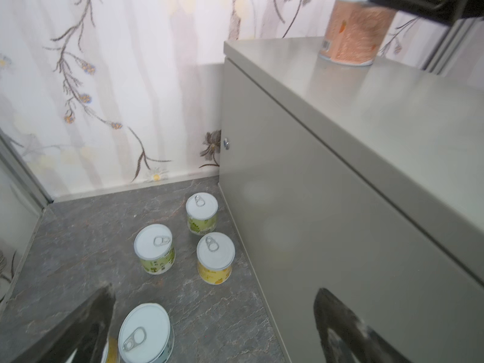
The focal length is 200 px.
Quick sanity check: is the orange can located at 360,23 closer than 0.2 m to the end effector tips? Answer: No.
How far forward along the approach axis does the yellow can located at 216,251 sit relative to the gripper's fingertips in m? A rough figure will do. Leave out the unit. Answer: 0.23
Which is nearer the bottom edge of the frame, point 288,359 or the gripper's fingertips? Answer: Point 288,359.
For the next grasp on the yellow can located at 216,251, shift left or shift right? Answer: right
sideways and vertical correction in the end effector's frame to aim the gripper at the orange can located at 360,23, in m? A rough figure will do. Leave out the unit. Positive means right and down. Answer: 0.18, -0.14
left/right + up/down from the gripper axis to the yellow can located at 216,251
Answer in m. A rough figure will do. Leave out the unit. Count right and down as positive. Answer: 0.01, 0.21
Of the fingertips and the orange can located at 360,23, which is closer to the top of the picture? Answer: The orange can located at 360,23.
